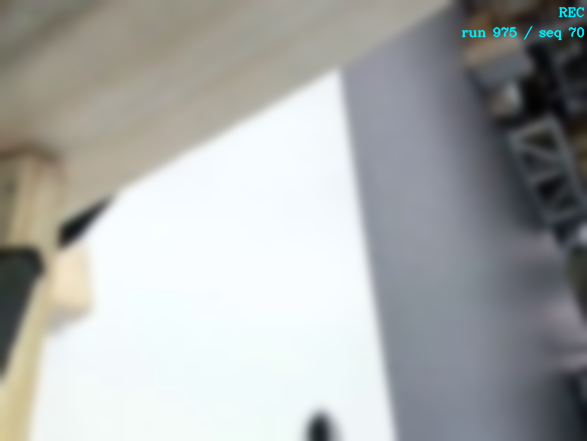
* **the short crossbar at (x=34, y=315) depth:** 9.8 cm
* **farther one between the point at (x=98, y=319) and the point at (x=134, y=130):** The point at (x=98, y=319)
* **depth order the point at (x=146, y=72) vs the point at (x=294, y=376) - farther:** The point at (x=294, y=376)
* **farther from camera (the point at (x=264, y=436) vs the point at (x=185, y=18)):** The point at (x=264, y=436)
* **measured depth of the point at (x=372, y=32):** 11.4 cm
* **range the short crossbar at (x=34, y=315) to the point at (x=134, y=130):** 4.8 cm
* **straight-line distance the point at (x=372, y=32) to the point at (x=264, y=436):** 31.5 cm
